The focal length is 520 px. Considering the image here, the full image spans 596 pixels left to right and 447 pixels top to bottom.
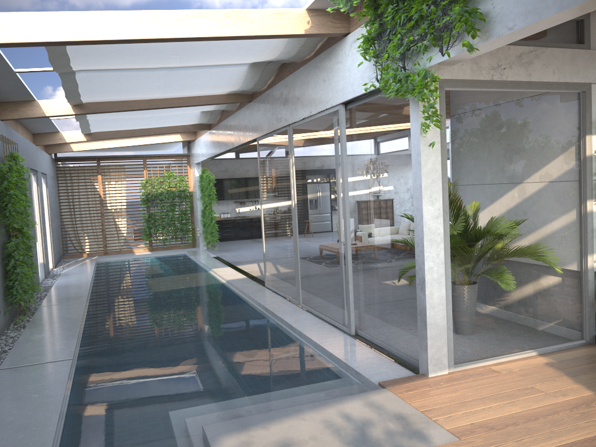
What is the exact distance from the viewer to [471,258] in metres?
4.81

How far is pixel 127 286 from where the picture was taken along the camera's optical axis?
1072 cm

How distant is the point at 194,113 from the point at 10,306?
241 inches

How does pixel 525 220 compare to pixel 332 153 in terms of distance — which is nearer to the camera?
pixel 525 220

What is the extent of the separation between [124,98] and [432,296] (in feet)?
21.0

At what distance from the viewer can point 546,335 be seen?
5.17 meters

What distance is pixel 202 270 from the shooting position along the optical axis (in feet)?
40.6

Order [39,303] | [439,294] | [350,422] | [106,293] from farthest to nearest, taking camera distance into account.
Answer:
1. [106,293]
2. [39,303]
3. [439,294]
4. [350,422]

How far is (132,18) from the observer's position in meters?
4.87

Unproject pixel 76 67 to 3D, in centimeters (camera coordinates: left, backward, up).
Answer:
(262, -610, 185)

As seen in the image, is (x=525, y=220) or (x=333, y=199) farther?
(x=333, y=199)

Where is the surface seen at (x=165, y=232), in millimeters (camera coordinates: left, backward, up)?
(4286, -16707, -292)

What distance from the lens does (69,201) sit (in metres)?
16.0

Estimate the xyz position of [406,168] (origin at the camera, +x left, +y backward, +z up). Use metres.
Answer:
(-1.03, -4.92, 0.52)

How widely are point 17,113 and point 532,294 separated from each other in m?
7.93

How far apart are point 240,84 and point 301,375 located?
5.12 meters

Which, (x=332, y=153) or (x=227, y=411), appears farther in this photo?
(x=332, y=153)

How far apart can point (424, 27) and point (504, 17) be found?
72 centimetres

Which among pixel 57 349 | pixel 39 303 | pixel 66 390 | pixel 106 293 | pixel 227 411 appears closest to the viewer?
pixel 227 411

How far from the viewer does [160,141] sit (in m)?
15.5

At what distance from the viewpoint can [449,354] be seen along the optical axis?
15.5 ft

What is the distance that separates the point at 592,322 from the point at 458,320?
1.64 metres

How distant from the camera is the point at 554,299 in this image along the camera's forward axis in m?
5.18
